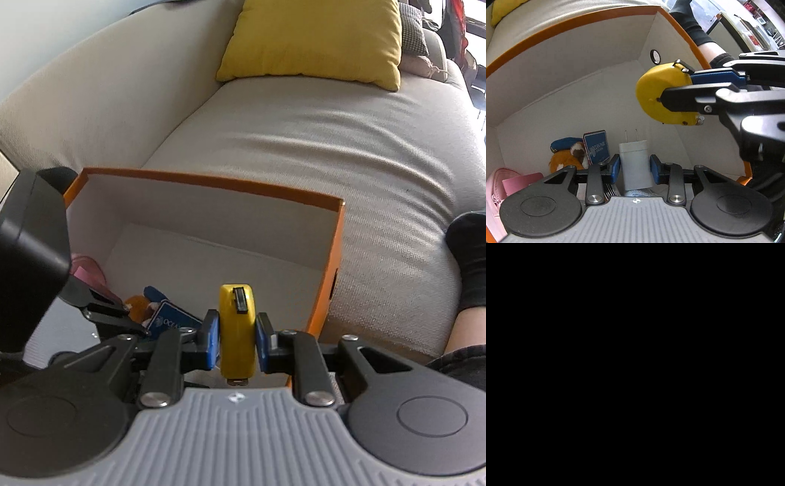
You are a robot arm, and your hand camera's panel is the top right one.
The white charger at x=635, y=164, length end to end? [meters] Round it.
It's 0.05 meters long.

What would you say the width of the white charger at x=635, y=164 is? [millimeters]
Somewhere near 27 millimeters.

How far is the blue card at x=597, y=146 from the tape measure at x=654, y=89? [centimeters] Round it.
Around 9 centimeters.

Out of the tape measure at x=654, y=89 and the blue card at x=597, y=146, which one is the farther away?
That's the blue card.

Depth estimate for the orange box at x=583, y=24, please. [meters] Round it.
About 0.11 meters from the camera.

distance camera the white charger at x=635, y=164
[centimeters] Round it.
The camera is 13 centimeters from the white charger at x=635, y=164.

